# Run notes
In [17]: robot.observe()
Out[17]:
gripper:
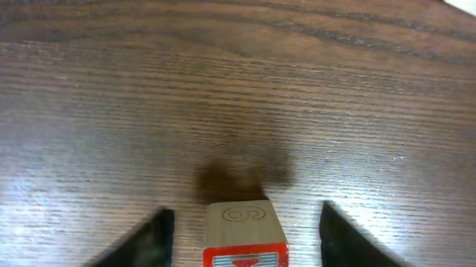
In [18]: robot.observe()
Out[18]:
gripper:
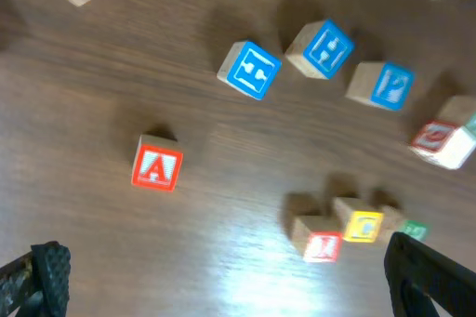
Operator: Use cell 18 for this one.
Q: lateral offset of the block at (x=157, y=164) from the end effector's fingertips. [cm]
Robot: Left by 4.1 cm.
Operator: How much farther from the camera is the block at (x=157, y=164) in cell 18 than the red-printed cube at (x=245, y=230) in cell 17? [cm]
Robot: 11.9 cm.
